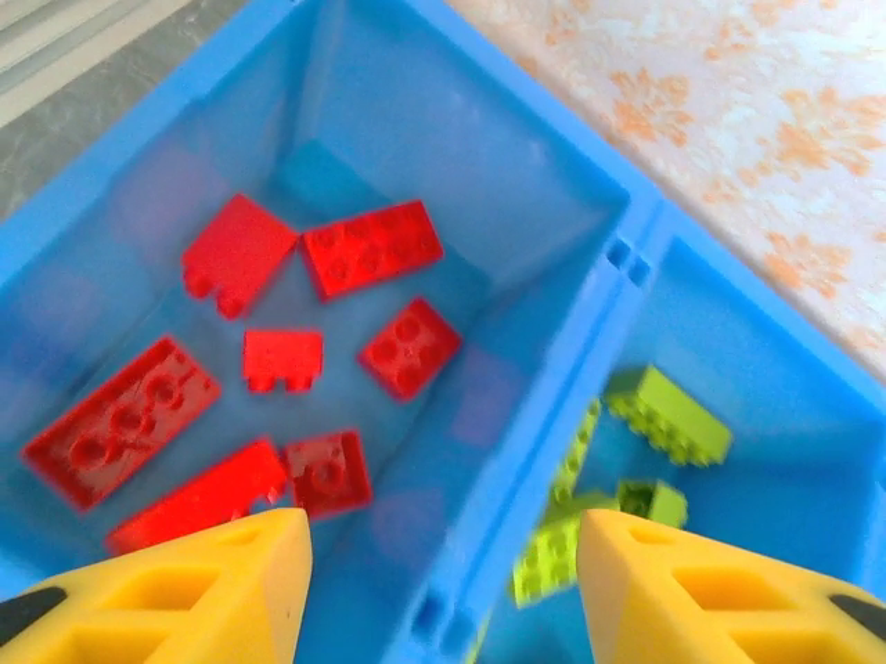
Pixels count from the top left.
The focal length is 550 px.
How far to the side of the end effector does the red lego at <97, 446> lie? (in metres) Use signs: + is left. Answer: 0.130
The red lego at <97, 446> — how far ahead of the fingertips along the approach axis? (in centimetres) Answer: 9.3
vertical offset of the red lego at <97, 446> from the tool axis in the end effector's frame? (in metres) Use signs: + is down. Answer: 0.054
